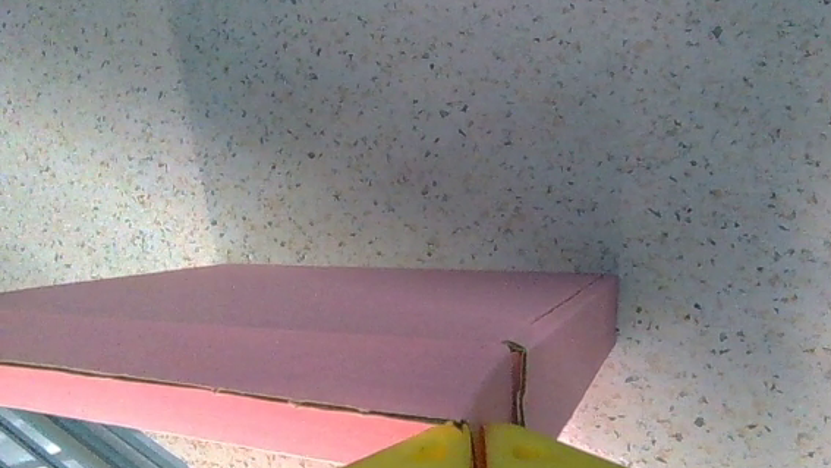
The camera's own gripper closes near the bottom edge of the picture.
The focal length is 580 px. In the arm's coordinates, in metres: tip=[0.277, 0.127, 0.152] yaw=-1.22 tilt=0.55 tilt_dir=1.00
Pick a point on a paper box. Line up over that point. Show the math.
Paper box: at (295, 336)
Where the gripper would land: (531, 394)
Error right in the picture ~ -0.056 m
Error up in the picture ~ 0.011 m
Picture right, in the arm's axes = (cos(yaw), sin(yaw)) = (cos(-1.22), sin(-1.22)) = (0.344, -0.939)
Picture up, in the arm's axes = (-sin(yaw), cos(yaw)) = (0.939, 0.344)
Move = error right * picture right + error up * picture up = -0.056 * (0.344, -0.939) + 0.011 * (0.939, 0.344) = (-0.009, 0.056) m
Goal = tip + move = (0.277, 0.127) + (-0.009, 0.056) = (0.268, 0.183) m
Length of the move = sqrt((-0.009)**2 + 0.056**2) = 0.057 m
Already lined up (within 0.02 m)? 0.057 >= 0.02, so no
